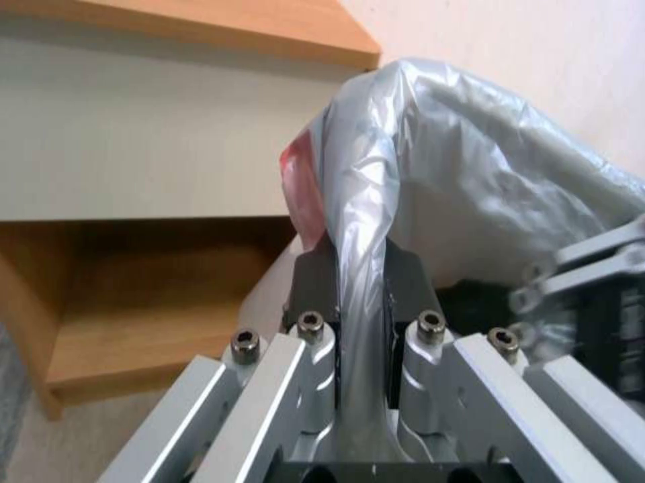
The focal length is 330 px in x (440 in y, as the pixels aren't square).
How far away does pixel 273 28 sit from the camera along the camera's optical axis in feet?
0.92

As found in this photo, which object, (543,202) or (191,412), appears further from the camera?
(543,202)

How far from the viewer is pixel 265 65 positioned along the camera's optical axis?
299 millimetres

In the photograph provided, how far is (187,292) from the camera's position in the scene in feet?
1.86

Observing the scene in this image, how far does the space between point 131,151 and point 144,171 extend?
0.74 inches

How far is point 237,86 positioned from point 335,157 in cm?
21.8

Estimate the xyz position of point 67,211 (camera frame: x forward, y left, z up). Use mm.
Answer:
(315, 248, 24)

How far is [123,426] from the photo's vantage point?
1.594 ft

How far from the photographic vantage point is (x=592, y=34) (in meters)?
0.85

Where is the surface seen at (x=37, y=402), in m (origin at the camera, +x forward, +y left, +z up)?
(0.480, 0.422, -0.175)

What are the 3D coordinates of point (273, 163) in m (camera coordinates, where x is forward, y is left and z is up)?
(0.357, 0.053, 0.066)

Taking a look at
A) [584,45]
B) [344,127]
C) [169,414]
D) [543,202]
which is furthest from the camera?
[584,45]

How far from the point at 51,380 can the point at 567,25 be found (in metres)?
1.19

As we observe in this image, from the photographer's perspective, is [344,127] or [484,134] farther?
[484,134]

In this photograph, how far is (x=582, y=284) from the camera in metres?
0.15

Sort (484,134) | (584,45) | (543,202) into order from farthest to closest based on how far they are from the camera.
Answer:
1. (584,45)
2. (543,202)
3. (484,134)

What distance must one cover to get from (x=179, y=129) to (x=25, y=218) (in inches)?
6.25

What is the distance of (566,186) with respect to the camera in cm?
16.4

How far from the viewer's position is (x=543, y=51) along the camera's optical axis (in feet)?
2.72

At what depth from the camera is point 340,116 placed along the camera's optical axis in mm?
125

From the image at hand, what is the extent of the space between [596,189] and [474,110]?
0.268ft

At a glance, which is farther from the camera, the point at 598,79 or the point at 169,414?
the point at 598,79

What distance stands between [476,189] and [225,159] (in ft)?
0.83
